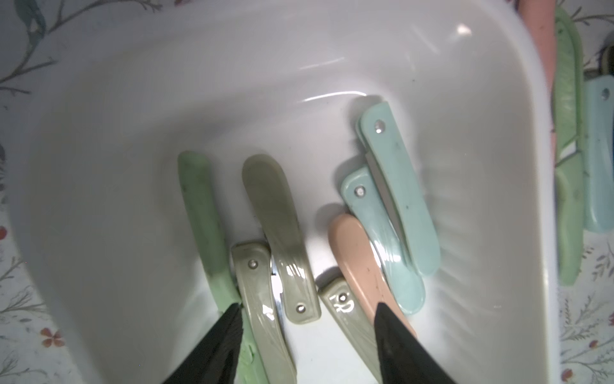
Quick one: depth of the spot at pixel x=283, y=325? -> 142mm
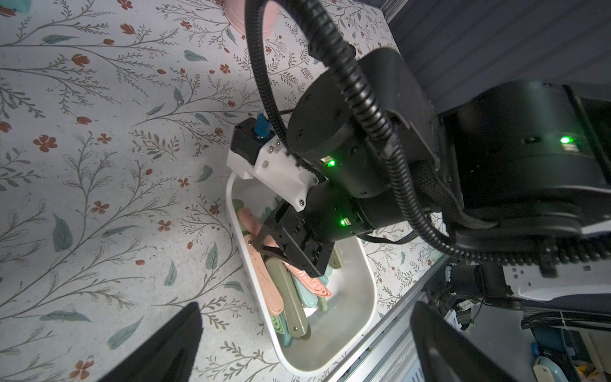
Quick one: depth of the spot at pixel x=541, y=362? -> 578mm
